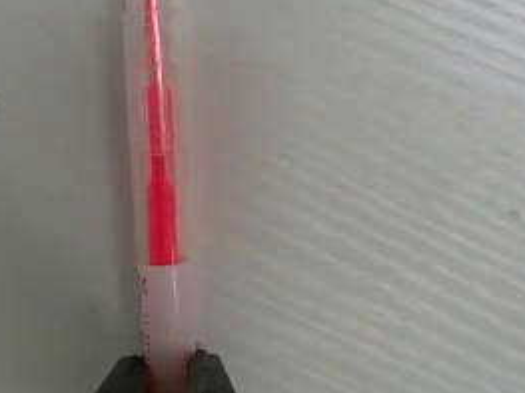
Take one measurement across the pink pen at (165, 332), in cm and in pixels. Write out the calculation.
Physical size ≈ 1.0 cm
Endpoints: (142, 334), (193, 331)
Size in pixels = √((193 - 142)² + (334 - 331)²) = 51 px
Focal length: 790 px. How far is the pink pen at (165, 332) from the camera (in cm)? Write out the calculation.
Depth = focal length · physical size / size in pixels = 790 · 1.0 / 51 = 15.5 cm
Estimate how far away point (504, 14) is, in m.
0.14
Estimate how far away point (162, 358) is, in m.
0.15
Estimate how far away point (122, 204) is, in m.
0.15
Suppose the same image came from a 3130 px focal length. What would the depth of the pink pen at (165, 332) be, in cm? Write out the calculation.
Depth = focal length · physical size / size in pixels = 3130 · 1.0 / 51 = 61.4 cm
